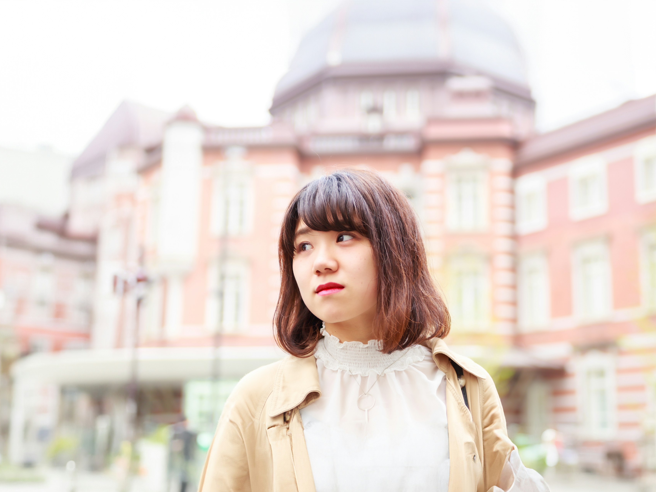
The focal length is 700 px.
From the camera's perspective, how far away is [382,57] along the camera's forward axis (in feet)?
57.0

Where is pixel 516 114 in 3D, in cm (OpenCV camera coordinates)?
(484, -337, 1800)

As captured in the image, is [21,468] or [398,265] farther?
[21,468]

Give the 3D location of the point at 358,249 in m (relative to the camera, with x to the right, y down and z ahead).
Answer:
(0.05, 0.01, 1.23)

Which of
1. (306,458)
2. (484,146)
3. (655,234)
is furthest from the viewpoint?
(484,146)

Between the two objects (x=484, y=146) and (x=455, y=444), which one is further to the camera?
(x=484, y=146)

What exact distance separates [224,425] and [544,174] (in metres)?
14.7

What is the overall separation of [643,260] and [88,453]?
1143 cm

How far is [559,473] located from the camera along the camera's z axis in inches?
472

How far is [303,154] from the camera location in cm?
1594

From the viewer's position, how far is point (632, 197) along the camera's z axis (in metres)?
13.4

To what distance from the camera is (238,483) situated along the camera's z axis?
1.17 metres

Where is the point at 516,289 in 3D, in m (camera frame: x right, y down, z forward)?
(4.00, 0.93, 14.92)

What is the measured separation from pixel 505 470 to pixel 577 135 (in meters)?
14.5

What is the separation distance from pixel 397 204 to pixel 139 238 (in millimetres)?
15820

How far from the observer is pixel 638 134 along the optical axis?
44.7ft

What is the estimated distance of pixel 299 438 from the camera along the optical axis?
117cm

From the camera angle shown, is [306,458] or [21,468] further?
[21,468]

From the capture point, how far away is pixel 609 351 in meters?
13.3

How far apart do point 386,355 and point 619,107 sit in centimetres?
1433

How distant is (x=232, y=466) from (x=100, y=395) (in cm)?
1731

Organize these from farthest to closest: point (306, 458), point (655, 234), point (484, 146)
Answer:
point (484, 146) → point (655, 234) → point (306, 458)

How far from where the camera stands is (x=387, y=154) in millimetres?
15732
